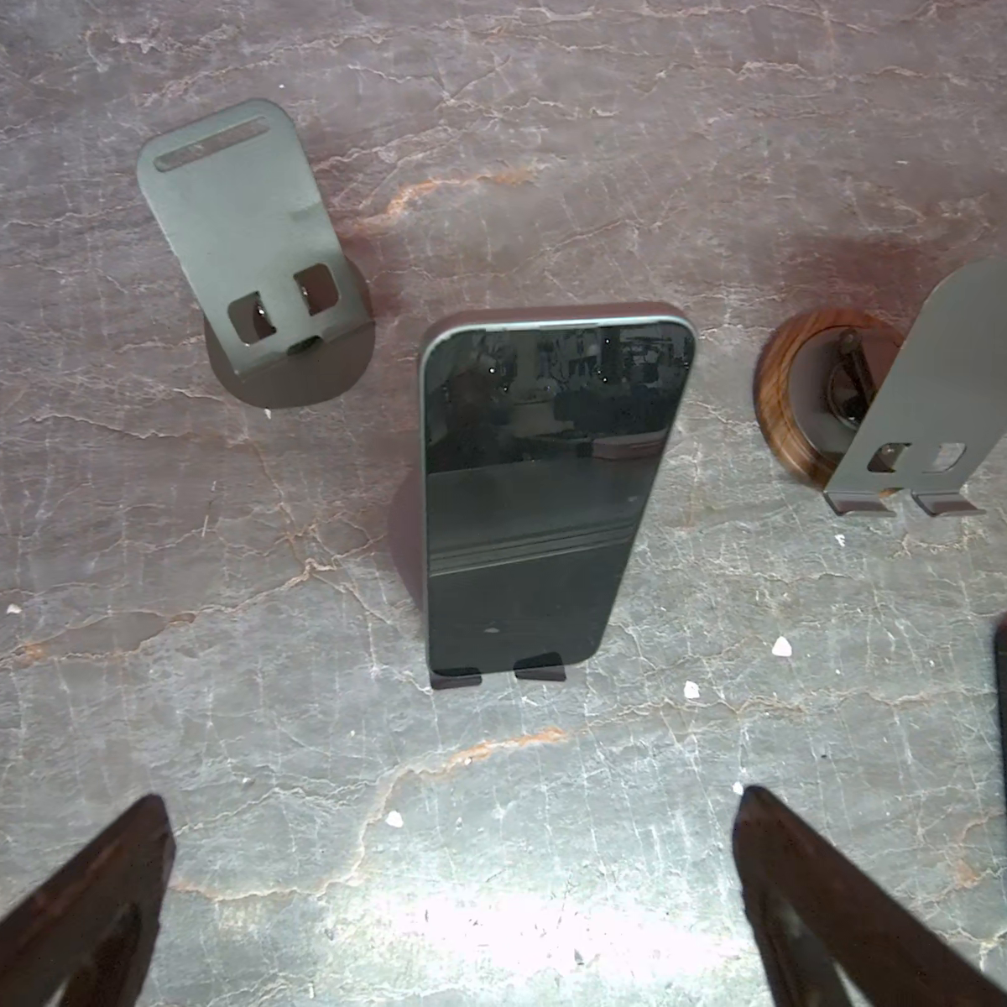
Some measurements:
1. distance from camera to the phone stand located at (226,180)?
Around 8.1in
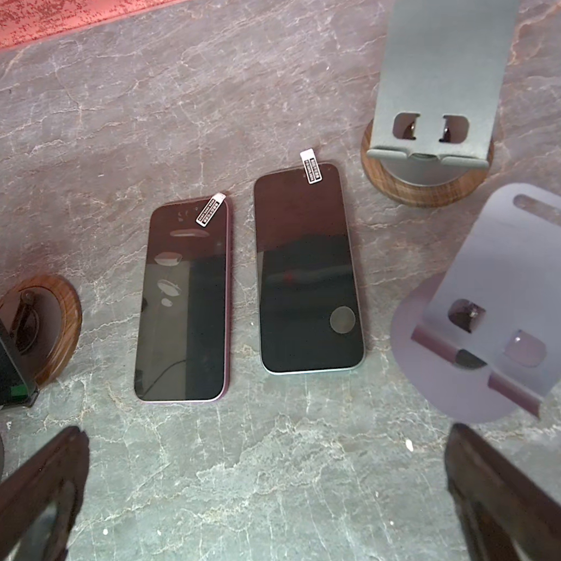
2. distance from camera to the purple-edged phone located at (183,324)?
Around 10.8in
